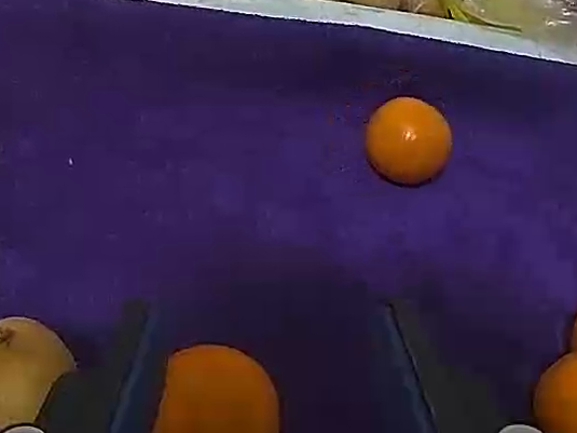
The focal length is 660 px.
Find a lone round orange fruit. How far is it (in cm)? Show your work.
Location: (409, 139)
Opposite edges: (408, 96), (408, 187)
Span in pixels = 187 - 96 = 91 px
Real span: about 3.3 cm
Depth = focal length * real span / span in pixels = 660 * 3.3 / 91 = 23.9 cm
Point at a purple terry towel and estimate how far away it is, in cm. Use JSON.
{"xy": [110, 154], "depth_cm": 21.4}
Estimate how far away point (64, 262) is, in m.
0.179
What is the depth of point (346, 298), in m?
0.199
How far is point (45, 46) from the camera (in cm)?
21.9
